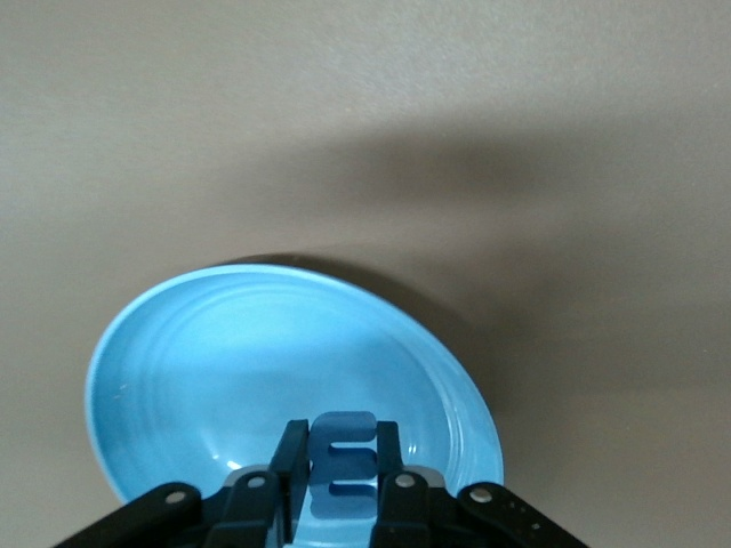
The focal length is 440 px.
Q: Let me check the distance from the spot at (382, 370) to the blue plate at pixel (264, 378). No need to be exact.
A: The spot at (382, 370) and the blue plate at pixel (264, 378) sit about 6 cm from each other.
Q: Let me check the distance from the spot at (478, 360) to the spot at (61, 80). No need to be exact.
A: The spot at (478, 360) and the spot at (61, 80) sit about 21 cm from each other.
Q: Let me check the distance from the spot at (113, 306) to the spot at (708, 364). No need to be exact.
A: The spot at (113, 306) and the spot at (708, 364) sit about 27 cm from each other.
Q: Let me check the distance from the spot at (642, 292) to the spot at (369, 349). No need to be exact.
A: The spot at (642, 292) and the spot at (369, 349) sit about 11 cm from each other.
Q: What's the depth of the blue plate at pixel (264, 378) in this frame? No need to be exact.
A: The blue plate at pixel (264, 378) appears at a camera distance of 21 cm.
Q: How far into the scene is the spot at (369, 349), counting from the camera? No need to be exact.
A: The distance from the camera to the spot at (369, 349) is 20 cm.
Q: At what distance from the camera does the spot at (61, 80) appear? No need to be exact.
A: The depth of the spot at (61, 80) is 18 cm.
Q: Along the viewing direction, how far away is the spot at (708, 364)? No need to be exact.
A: The photo places the spot at (708, 364) at a depth of 18 cm.
